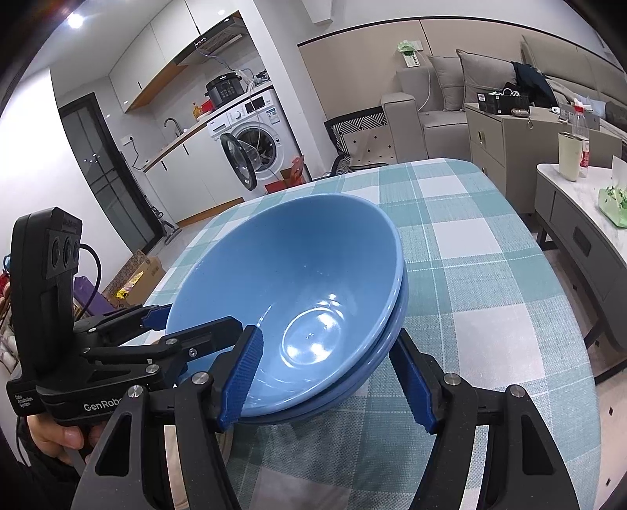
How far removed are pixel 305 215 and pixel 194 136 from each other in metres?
2.13

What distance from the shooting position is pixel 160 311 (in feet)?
0.53

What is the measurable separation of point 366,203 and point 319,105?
6.679 ft

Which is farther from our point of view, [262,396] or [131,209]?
[131,209]

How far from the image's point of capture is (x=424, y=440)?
12.6cm

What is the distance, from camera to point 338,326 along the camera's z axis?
182 mm

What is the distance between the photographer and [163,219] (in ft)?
7.44

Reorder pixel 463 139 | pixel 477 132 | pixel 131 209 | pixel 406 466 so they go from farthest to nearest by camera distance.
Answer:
pixel 131 209, pixel 463 139, pixel 477 132, pixel 406 466

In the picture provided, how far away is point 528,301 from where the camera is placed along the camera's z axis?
165 mm

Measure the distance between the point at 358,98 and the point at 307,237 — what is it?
2.04 metres

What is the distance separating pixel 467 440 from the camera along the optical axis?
4.5cm

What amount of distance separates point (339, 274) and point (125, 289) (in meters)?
1.36

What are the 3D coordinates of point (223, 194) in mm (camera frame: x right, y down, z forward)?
(-949, -721, 2041)

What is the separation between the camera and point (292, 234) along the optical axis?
0.20 metres

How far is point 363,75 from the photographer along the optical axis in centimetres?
146.0

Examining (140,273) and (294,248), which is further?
(140,273)

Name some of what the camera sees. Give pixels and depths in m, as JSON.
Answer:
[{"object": "cardboard box", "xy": [137, 275], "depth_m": 1.058}]

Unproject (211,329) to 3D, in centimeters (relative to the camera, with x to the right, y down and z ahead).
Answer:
(-6.8, 3.5, 13.1)
